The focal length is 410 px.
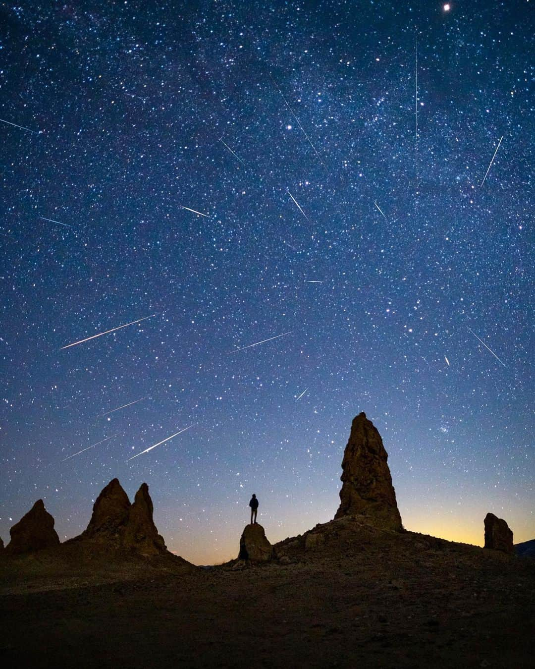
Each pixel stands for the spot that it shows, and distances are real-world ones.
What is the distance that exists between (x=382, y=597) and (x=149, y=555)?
25833mm

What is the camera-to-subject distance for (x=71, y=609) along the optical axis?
13766mm

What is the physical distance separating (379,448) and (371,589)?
63.6ft

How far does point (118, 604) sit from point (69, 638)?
4.04 meters

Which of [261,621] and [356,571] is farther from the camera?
[356,571]

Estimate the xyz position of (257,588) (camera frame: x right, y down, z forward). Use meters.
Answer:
(-0.37, 9.63, 15.70)

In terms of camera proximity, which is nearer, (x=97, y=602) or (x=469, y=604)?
(x=469, y=604)

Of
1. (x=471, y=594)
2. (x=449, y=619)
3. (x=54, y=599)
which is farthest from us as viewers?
(x=54, y=599)

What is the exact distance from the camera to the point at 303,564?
1972 cm

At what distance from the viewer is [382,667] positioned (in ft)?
24.9

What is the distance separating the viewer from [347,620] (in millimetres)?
10922

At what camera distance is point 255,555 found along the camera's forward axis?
2166cm

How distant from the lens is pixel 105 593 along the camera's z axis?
16.2 metres

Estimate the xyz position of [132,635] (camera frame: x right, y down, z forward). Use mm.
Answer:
(-3434, 7643, 10531)

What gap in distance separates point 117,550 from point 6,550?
26.6 feet

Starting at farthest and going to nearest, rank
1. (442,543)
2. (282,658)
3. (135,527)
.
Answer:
1. (135,527)
2. (442,543)
3. (282,658)

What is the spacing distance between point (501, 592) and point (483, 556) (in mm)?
10236

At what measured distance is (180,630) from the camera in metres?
10.9

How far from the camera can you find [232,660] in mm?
8469

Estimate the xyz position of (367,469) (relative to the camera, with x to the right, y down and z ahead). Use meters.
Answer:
(7.67, 10.32, 31.64)

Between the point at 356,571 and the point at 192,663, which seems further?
the point at 356,571

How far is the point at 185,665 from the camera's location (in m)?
8.30

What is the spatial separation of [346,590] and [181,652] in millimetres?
7331
